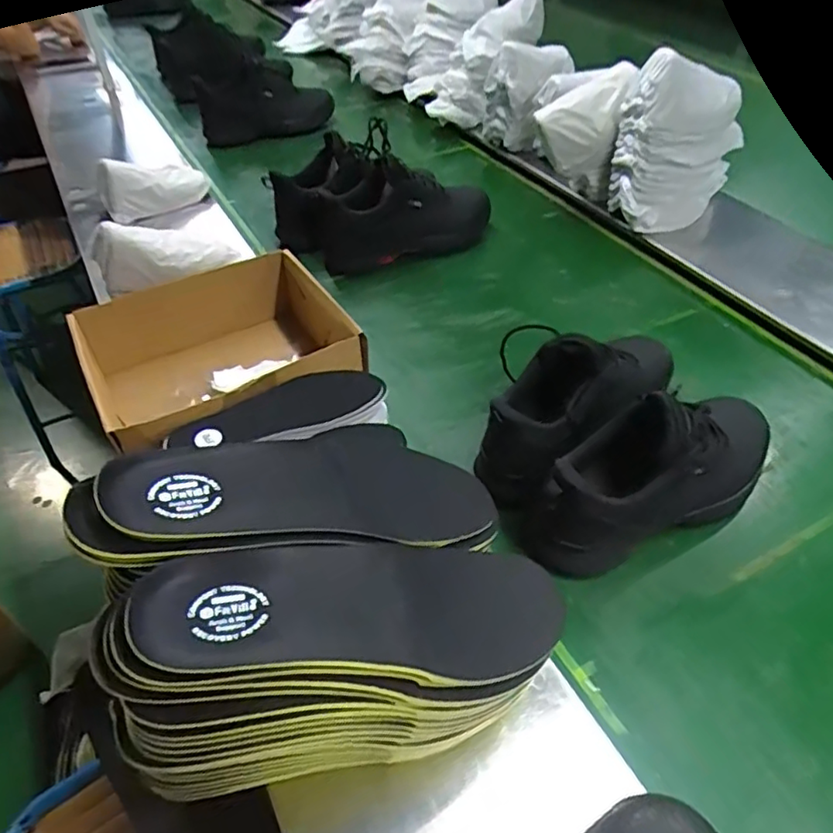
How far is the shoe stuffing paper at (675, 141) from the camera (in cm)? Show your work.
Edge pixels: (710, 69), (632, 229)
True size across the view ~ 28.2 cm
Apparent size = sqrt((710 - 632)**2 + (229 - 69)**2) = 178 px
Focal length ~ 600 px
Distance from the camera = focal length * true size / apparent size = 600 * 28.2 / 178 = 95.1 cm
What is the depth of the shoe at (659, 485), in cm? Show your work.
Edge pixels: (519, 533), (768, 423)
True size across the view ~ 26.3 cm
Apparent size = sqrt((768 - 519)**2 + (533 - 423)**2) = 272 px
Distance from the camera = focal length * true size / apparent size = 600 * 26.3 / 272 = 58.0 cm
